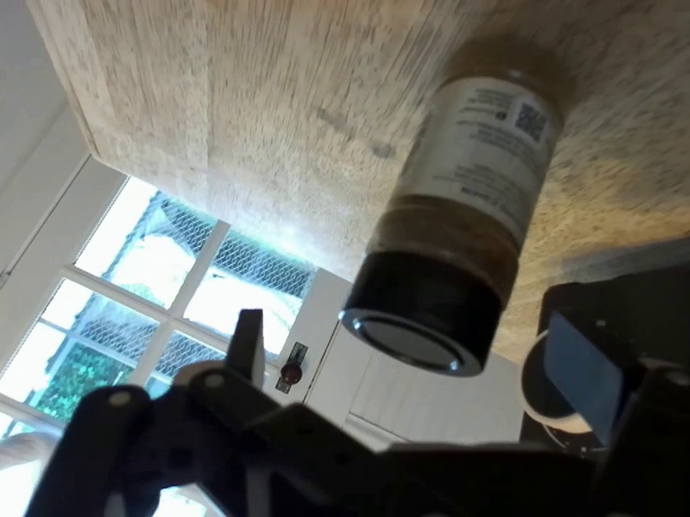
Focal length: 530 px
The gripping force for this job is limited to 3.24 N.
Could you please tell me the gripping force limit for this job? The gripping force limit is 3.24 N.
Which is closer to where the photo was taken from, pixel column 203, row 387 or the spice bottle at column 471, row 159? pixel column 203, row 387
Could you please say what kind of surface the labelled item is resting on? It is resting on a light brown wooden surface.
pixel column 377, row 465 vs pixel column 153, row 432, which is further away pixel column 153, row 432
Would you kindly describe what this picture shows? A tilted view shows a black-capped bottle with brown contents and a white label on a wooden surface, with dark gripper parts in front and a white paned door or window in the background.
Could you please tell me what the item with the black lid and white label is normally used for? Storing seasoning or spices
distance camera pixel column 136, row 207 about 180 cm
